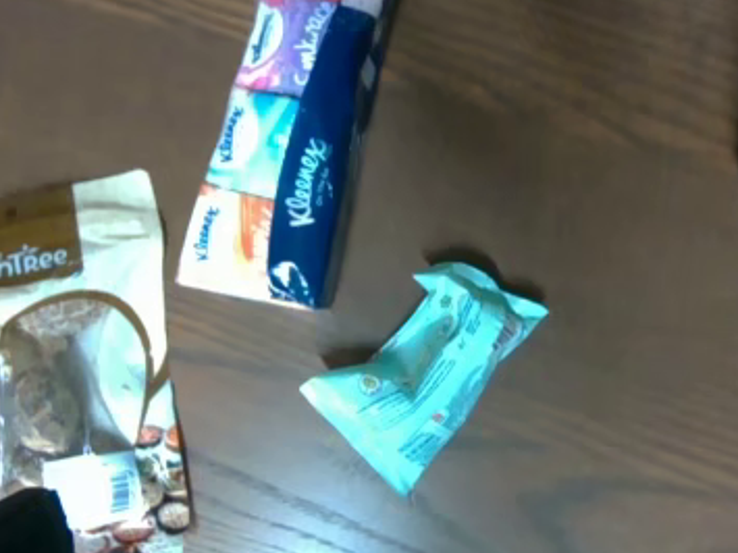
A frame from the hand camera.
Question: Along the viewing direction, how far away is point (x=516, y=140)? (in cm)
Answer: about 39.7 cm

Question: Along the viewing direction, how far away is point (x=620, y=169)? (in cm)
Answer: about 39.1 cm

Question: Estimate the camera's range to point (x=643, y=267). (in cm)
Answer: about 38.6 cm

Question: Tell me how far into the scene point (x=17, y=202) sits, measured from the camera. (in cm)
Answer: about 40.3 cm

Question: Point (x=427, y=381) from point (x=699, y=277), distance? (in cm)
Answer: about 17.3 cm

Question: distance point (x=643, y=267) and point (x=516, y=140)
(in cm)
Answer: about 10.4 cm

Question: How far apart, point to point, are point (x=352, y=233) and point (x=17, y=202)? (in cm)
Answer: about 19.8 cm

